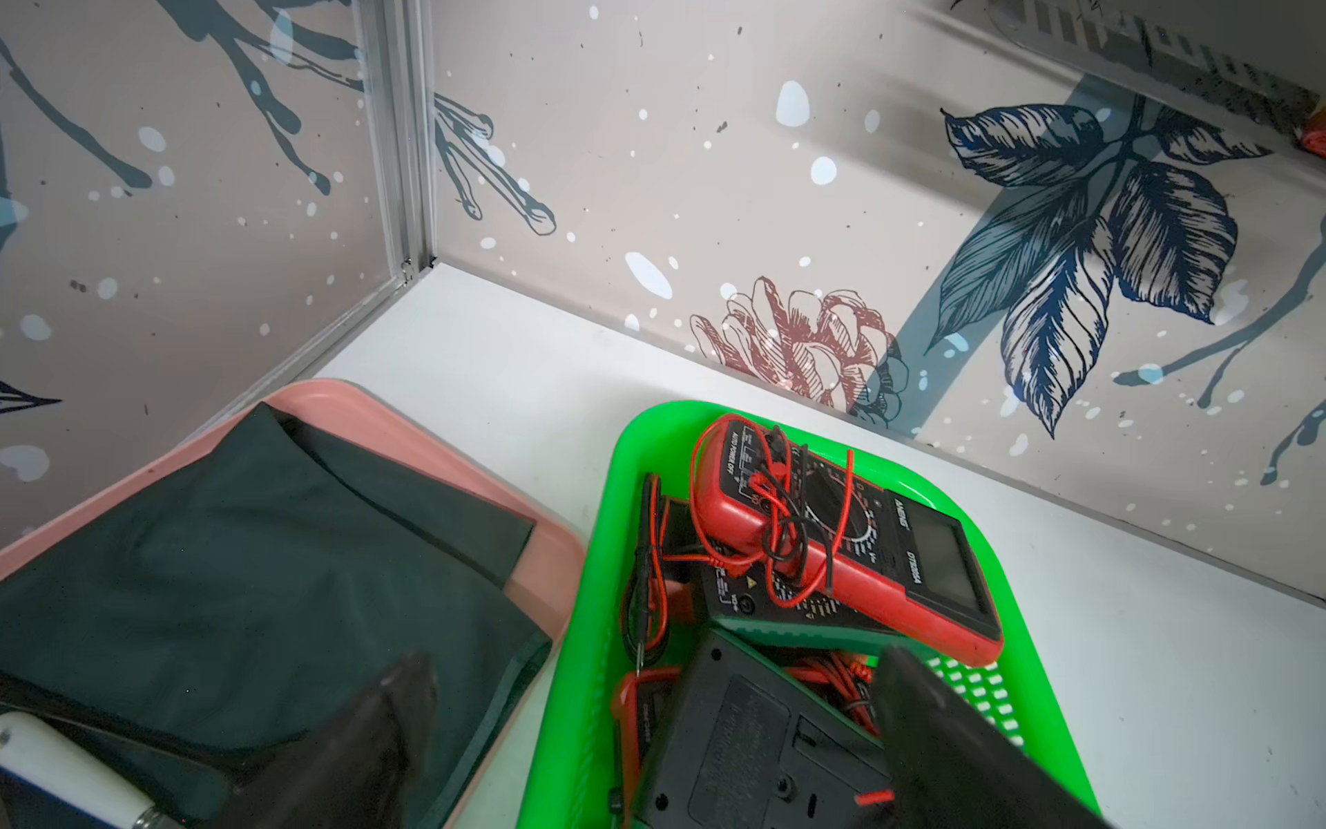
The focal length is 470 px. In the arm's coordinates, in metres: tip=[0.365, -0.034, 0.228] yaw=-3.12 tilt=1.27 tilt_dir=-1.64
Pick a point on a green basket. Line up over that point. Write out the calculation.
Green basket: at (573, 772)
Going straight down, the gripper lands at: (567, 778)
Offset right in the image ~ 0.002 m
Offset up in the image ~ 0.002 m
Image right, in the arm's axes = (cos(yaw), sin(yaw)) = (cos(-3.12), sin(-3.12)) = (-1.000, -0.022)
Image up, in the arm's axes = (-sin(yaw), cos(yaw)) = (0.022, -1.000)
Move = offset right * image right + offset up * image up = 0.002 * (-1.000, -0.022) + 0.002 * (0.022, -1.000) = (-0.002, -0.002) m
Target = tip + move = (0.365, -0.034) + (-0.002, -0.002) = (0.363, -0.036) m
Length of the move = sqrt((-0.002)**2 + (-0.002)**2) = 0.003 m
Lined up before the move (within 0.02 m)? 0.003 < 0.02, so yes
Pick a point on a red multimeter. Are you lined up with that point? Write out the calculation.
Red multimeter: at (909, 577)
Going straight down, the gripper lands at: (567, 778)
Offset right in the image ~ 0.175 m
Offset up in the image ~ 0.087 m
Image right, in the arm's axes = (cos(yaw), sin(yaw)) = (cos(-3.12), sin(-3.12)) = (-1.000, -0.022)
Image up, in the arm's axes = (-sin(yaw), cos(yaw)) = (0.022, -1.000)
Move = offset right * image right + offset up * image up = 0.175 * (-1.000, -0.022) + 0.087 * (0.022, -1.000) = (-0.173, -0.091) m
Target = tip + move = (0.365, -0.034) + (-0.173, -0.091) = (0.192, -0.125) m
Length of the move = sqrt((-0.173)**2 + (-0.091)**2) = 0.195 m
Lined up (within 0.02 m)? 0.195 >= 0.02, so no
